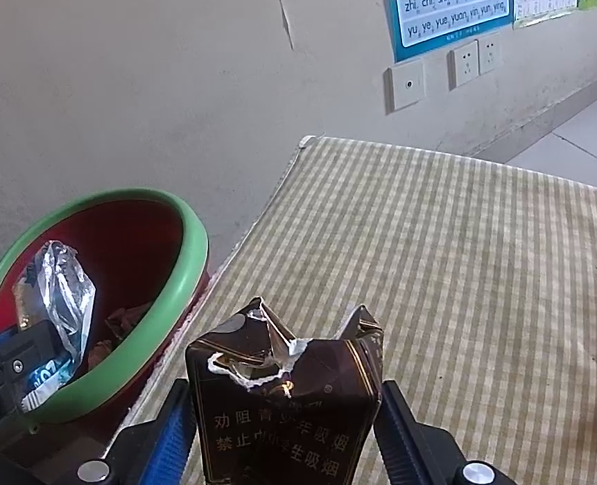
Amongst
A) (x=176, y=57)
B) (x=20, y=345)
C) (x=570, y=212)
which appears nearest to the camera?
(x=20, y=345)

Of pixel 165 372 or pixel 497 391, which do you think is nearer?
pixel 497 391

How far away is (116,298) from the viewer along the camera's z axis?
489mm

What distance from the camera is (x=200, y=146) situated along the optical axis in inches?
23.38

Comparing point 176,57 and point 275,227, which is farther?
point 176,57

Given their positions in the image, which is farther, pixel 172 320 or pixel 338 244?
pixel 338 244

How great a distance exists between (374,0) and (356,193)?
429 mm

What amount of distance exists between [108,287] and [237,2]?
0.40m

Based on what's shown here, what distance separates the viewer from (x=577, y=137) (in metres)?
1.10

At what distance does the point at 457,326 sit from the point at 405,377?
51 millimetres

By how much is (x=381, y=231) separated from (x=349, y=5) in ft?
1.46

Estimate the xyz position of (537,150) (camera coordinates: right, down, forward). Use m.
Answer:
(0.690, -0.283, 1.082)

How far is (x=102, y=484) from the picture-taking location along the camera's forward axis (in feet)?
0.21

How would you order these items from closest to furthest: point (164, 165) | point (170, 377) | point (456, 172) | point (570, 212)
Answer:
point (170, 377)
point (570, 212)
point (456, 172)
point (164, 165)

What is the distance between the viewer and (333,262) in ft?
1.06

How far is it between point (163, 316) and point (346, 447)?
0.676ft

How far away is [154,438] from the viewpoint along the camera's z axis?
3.25 inches

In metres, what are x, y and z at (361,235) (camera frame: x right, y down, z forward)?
(0.050, -0.006, 0.337)

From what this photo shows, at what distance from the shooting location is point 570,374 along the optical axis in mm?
220

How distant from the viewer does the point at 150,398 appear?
26.8 centimetres

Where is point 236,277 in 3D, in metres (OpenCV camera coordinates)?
(-0.048, 0.027, 0.331)

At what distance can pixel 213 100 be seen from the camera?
56.6cm

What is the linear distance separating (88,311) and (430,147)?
0.82m
